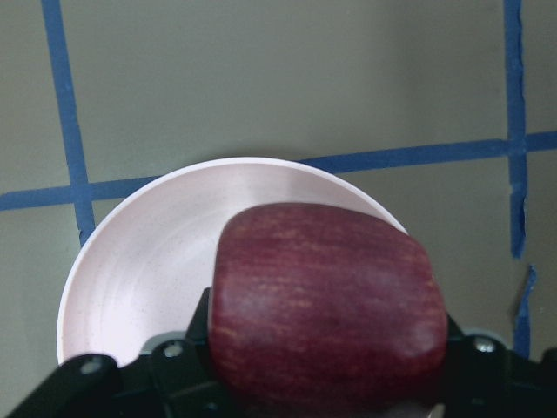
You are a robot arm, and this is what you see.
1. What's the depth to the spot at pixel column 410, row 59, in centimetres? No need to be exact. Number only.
21
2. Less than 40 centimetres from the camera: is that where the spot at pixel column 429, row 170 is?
Yes.
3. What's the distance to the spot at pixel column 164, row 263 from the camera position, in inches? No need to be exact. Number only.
9
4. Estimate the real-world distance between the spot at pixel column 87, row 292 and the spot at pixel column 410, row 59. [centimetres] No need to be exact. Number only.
21
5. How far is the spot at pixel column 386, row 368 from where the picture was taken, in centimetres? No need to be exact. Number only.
11
